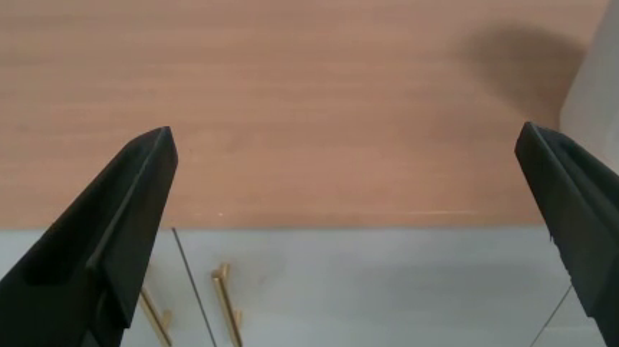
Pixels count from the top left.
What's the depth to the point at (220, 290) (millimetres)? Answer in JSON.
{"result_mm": 454}
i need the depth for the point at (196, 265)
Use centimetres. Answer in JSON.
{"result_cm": 43.7}
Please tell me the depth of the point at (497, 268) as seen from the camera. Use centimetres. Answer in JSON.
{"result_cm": 45.7}
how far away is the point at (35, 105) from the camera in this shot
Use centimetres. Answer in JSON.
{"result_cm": 50.7}
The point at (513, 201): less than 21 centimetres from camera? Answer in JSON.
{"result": false}
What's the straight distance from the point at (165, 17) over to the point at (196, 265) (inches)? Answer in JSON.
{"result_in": 15.0}
